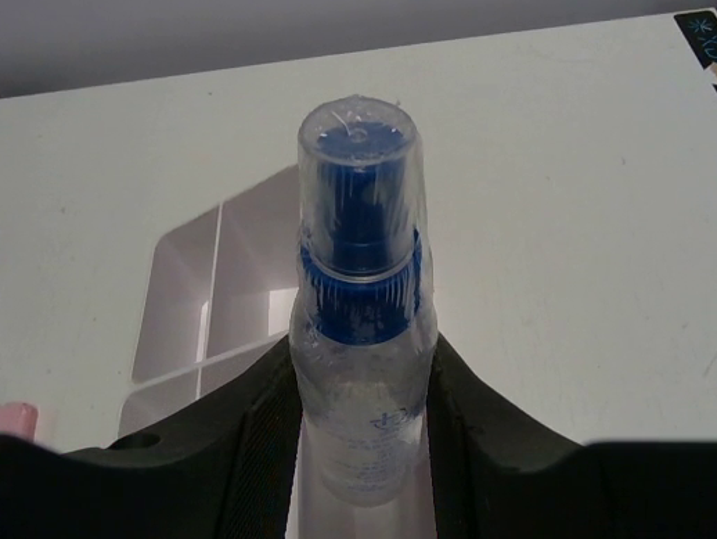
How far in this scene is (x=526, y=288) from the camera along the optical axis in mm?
343

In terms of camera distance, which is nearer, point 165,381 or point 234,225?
point 165,381

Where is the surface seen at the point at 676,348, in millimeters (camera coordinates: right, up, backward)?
(186, -46, -305)

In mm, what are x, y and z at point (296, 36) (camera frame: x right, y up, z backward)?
(-59, 225, -533)

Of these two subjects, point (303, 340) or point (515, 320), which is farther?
point (515, 320)

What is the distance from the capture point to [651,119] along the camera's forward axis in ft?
1.332

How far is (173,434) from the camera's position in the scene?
0.267 ft

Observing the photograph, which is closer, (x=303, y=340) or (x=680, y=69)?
(x=303, y=340)

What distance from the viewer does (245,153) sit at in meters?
0.451

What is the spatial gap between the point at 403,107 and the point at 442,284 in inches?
6.99

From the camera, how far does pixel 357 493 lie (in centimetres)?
15.6

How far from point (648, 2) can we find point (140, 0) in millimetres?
475

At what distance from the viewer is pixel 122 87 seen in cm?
53.0

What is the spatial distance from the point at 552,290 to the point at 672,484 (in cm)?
32.6

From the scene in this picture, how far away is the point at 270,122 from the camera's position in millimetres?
469

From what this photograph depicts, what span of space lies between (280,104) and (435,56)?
145 mm

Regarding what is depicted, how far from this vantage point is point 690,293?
32.3cm
